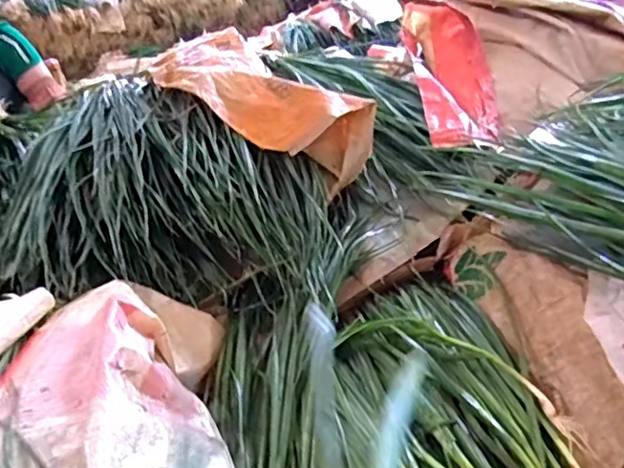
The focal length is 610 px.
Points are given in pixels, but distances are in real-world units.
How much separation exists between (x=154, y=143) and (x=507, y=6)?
2.525 ft

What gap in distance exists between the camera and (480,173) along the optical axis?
888mm

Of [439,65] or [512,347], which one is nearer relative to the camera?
[512,347]

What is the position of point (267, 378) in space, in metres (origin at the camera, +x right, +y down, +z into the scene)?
(-0.049, 0.158, 0.669)

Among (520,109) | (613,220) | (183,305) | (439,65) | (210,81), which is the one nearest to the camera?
(613,220)

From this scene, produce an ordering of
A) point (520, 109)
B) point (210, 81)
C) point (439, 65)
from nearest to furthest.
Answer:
point (210, 81) → point (520, 109) → point (439, 65)

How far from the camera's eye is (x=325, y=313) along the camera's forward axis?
0.686 m

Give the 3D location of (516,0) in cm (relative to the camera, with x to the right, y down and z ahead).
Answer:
(39.5, -45.2, 118.1)

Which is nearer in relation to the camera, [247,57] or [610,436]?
[610,436]

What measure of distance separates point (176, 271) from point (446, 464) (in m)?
0.416

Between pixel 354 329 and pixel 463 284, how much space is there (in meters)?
0.177

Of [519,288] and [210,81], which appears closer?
[519,288]

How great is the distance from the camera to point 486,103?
103.6 cm

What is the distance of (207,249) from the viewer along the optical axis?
30.34 inches

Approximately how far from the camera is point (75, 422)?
1.564ft

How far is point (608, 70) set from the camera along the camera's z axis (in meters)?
1.039

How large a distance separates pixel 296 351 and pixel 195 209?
0.237 metres

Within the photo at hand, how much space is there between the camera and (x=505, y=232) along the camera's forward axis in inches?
29.10

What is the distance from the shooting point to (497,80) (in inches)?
42.57

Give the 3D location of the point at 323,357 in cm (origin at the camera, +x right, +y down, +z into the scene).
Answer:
(1.2, 13.1, 64.8)

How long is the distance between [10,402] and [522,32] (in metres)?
1.076

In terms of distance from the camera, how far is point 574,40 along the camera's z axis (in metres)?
1.086

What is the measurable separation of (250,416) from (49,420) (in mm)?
217
